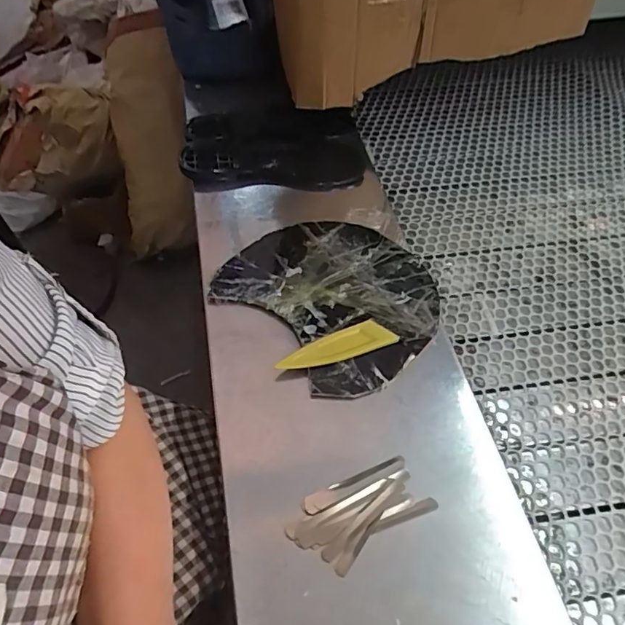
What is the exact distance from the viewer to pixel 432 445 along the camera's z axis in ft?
1.472

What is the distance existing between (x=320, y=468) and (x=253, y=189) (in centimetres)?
39.0

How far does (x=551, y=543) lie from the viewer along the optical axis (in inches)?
16.62

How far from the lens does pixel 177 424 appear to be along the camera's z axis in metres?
0.531

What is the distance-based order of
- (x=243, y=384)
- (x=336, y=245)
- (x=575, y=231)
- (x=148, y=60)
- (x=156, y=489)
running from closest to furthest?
(x=156, y=489) < (x=243, y=384) < (x=336, y=245) < (x=575, y=231) < (x=148, y=60)

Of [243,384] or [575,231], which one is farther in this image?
[575,231]

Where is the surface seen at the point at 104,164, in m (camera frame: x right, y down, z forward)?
(-0.655, -0.461, 1.598)

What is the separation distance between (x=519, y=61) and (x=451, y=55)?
0.807 ft

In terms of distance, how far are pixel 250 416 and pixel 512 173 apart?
54.2 centimetres

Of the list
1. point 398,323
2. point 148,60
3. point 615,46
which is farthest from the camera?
point 148,60

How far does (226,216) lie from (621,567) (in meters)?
0.552

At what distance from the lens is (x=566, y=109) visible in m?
0.850

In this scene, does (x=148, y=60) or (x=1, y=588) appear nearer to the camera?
(x=1, y=588)

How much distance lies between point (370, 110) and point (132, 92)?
3.269 feet

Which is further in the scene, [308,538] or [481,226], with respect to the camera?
[481,226]

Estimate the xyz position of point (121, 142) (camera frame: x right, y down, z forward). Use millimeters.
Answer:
(-595, -523, 1584)

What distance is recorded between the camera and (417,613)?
35.9 centimetres

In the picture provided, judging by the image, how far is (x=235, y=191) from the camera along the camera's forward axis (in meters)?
0.663

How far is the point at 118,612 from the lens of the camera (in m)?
0.276

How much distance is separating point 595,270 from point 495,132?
0.294 m

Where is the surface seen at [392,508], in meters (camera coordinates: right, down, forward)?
(0.066, 0.164, 0.405)

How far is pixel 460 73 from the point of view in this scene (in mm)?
918

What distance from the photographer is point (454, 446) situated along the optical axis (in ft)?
1.483
